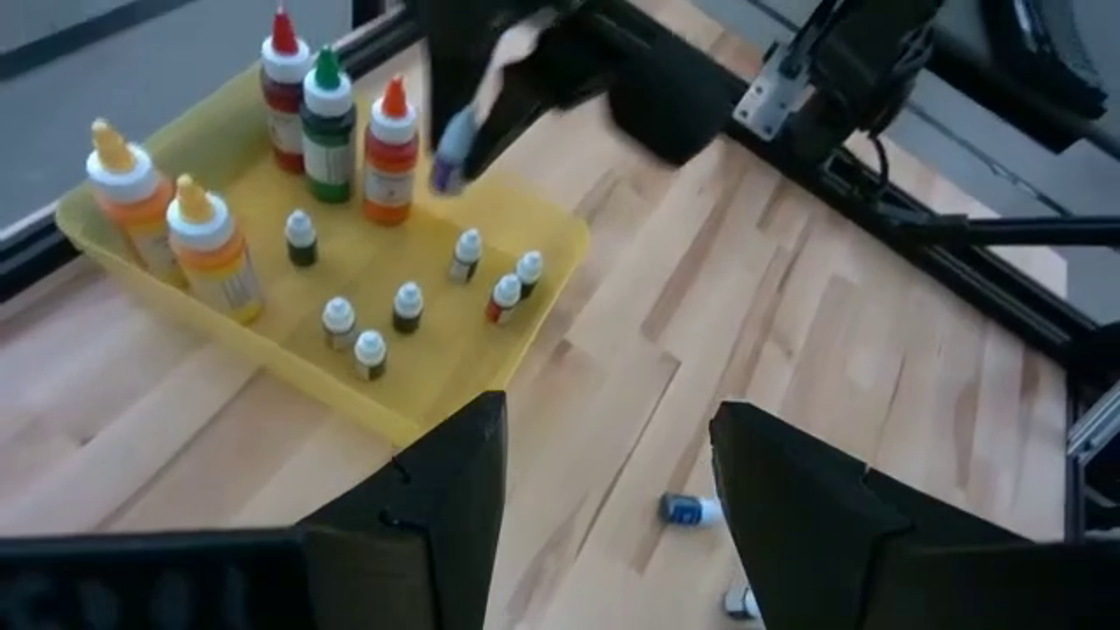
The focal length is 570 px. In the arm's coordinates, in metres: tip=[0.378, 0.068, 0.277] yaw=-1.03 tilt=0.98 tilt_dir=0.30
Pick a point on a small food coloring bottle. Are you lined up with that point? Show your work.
Small food coloring bottle: at (133, 191)
Going straight down, the gripper lands at: (431, 604)
Error right in the image ≈ -0.185 m
Error up in the image ≈ 0.168 m
Image right, in the arm's axes = (cos(yaw), sin(yaw)) = (cos(-1.03), sin(-1.03)) = (0.515, -0.857)
Image up, in the arm's axes = (-sin(yaw), cos(yaw)) = (0.857, 0.515)
Move = error right × image right + error up × image up = -0.185 × (0.515, -0.857) + 0.168 × (0.857, 0.515) = (0.049, 0.245) m
Target = tip + move = (0.378, 0.068) + (0.049, 0.245) = (0.427, 0.313) m
Distance to move = √(0.049² + 0.245²) = 0.250 m
Lined up (within 0.02 m)? 0.250 ≥ 0.02, so no
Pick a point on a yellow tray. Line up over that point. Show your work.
Yellow tray: at (457, 359)
Going straight down, the gripper lands at: (431, 604)
Error right in the image ≈ -0.003 m
Error up in the image ≈ 0.151 m
Image right, in the arm's axes = (cos(yaw), sin(yaw)) = (cos(-1.03), sin(-1.03)) = (0.515, -0.857)
Image up, in the arm's axes = (-sin(yaw), cos(yaw)) = (0.857, 0.515)
Move = error right × image right + error up × image up = -0.003 × (0.515, -0.857) + 0.151 × (0.857, 0.515) = (0.128, 0.080) m
Target = tip + move = (0.378, 0.068) + (0.128, 0.080) = (0.506, 0.148) m
Distance to move = √(0.128² + 0.080²) = 0.151 m
Lined up before moving (within 0.02 m)? 0.151 ≥ 0.02, so no
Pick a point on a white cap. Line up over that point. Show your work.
White cap: at (336, 312)
Going straight down, the gripper lands at: (431, 604)
Error right in the image ≈ -0.081 m
Error up in the image ≈ 0.147 m
Image right, in the arm's axes = (cos(yaw), sin(yaw)) = (cos(-1.03), sin(-1.03)) = (0.515, -0.857)
Image up, in the arm's axes = (-sin(yaw), cos(yaw)) = (0.857, 0.515)
Move = error right × image right + error up × image up = -0.081 × (0.515, -0.857) + 0.147 × (0.857, 0.515) = (0.084, 0.145) m
Target = tip + move = (0.378, 0.068) + (0.084, 0.145) = (0.462, 0.213) m
Distance to move = √(0.084² + 0.145²) = 0.168 m
Lined up before moving (within 0.02 m)? 0.168 ≥ 0.02, so no
